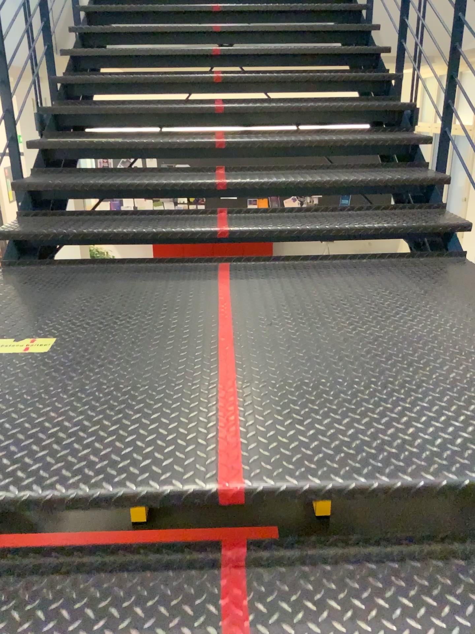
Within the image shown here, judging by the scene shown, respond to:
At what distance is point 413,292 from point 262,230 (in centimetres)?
81

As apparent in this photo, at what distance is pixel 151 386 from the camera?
4.42ft

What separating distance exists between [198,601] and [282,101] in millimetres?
2997

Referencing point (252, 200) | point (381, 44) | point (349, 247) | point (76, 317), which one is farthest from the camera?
point (381, 44)

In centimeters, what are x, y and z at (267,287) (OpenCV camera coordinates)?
(12, -9, 207)

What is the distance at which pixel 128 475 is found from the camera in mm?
1021

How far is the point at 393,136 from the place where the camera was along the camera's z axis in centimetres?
298

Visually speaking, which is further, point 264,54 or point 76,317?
point 264,54

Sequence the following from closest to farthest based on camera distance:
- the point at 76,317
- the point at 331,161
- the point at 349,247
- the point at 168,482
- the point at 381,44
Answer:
the point at 168,482, the point at 76,317, the point at 349,247, the point at 331,161, the point at 381,44

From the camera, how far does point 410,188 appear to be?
9.22ft

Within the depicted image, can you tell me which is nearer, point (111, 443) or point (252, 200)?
point (111, 443)

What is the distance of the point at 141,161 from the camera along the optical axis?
288 cm

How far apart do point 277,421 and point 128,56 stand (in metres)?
3.22

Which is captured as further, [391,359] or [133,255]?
[133,255]

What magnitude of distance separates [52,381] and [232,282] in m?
0.94

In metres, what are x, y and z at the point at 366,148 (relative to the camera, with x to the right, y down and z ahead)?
(0.72, -0.90, 2.94)

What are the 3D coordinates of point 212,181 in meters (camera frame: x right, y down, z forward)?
(-0.13, -0.69, 2.81)

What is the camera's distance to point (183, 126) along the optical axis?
3.13m

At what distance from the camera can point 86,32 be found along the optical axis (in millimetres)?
3656

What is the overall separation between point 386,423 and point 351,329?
0.52 m

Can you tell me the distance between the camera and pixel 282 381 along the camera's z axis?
4.48ft

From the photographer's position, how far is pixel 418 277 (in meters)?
2.17

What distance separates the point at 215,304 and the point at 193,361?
18.0 inches
